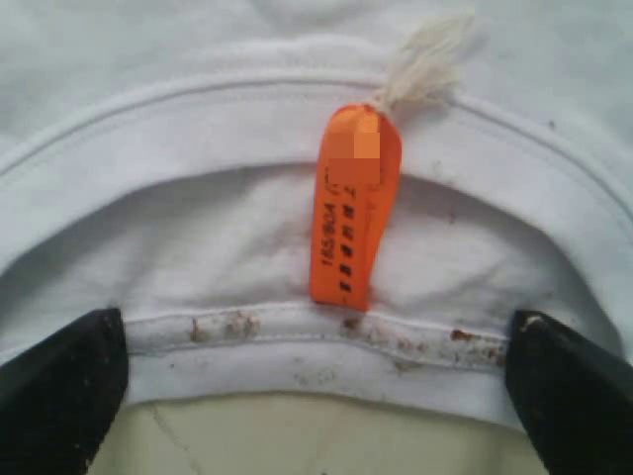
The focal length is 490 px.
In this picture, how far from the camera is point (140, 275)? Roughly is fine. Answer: 5 in.
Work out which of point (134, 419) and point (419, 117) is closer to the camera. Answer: Point (419, 117).
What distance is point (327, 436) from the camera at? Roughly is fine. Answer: 5 in.
